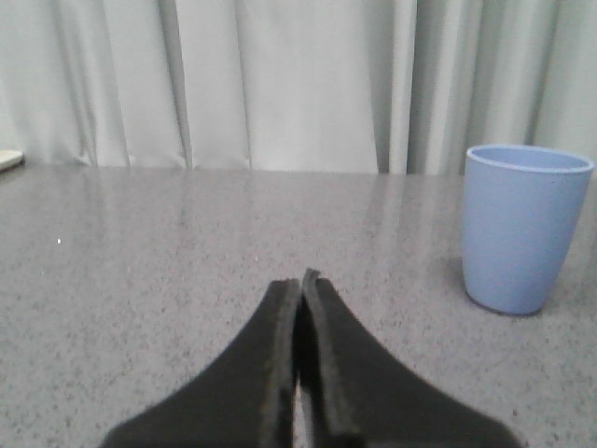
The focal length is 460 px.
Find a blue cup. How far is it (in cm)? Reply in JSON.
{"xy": [525, 191], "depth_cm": 28.3}
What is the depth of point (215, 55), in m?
0.631
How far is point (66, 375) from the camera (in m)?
0.252
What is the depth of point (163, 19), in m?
0.622
